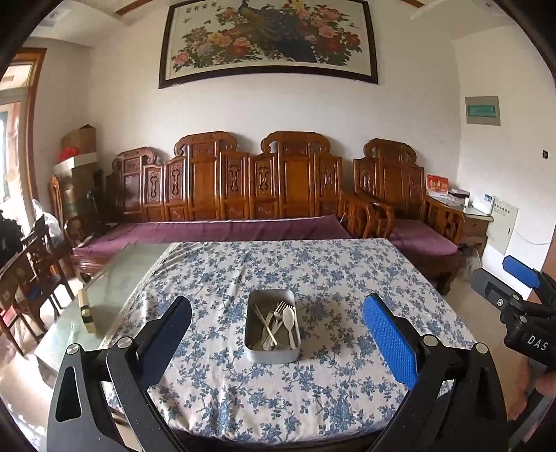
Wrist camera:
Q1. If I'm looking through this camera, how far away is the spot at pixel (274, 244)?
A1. 94.7 cm

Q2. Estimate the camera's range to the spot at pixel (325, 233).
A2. 131.2 cm

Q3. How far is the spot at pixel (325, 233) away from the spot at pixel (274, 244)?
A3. 48.3 cm

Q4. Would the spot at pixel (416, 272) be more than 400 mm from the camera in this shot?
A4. yes

